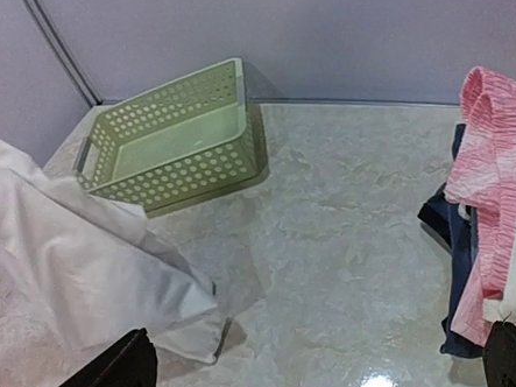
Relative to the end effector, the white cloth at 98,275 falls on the left.
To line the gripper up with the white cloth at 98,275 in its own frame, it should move 17.1 cm left and 11.4 cm down.
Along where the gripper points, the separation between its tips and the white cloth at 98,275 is 14.2 cm.
